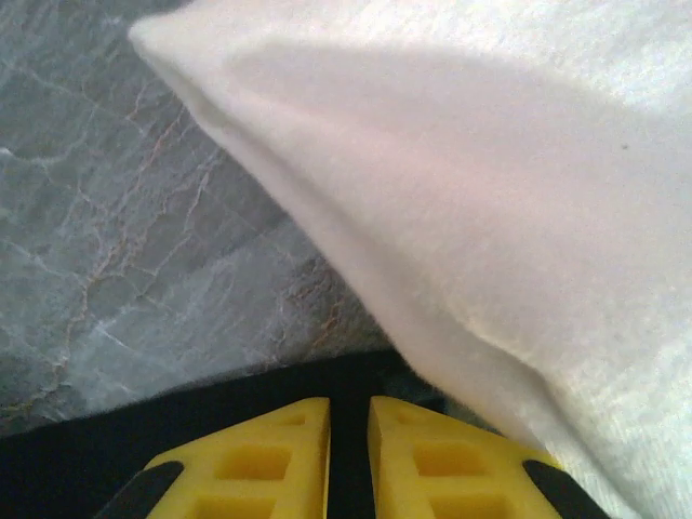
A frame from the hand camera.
How far back is the point at 577,37 relative to the point at 186,471, as seen by the camera? A rough figure will do. Don't use digits. Answer: one inch
How far away does the point at 155,242 sit from the point where this was shot? A rough figure will do. Don't use digits. Answer: four inches
Range to the point at 362,330? A rough figure will do. Don't use digits. Answer: four inches
Along the viewing direction, how far away is the point at 49,149? A rough figure will do. Don't use digits. Answer: four inches
i need the depth for the point at 42,335
A rough figure will do. Don't use digits. Answer: four inches
How much distance separates the camera from the point at 544,29? A rough figure will do. Don't use digits. Answer: three inches
What's the as-the-crow-flies distance from the point at 42,335 to the point at 362,330? A rough figure will do. Don't use digits. Answer: three inches
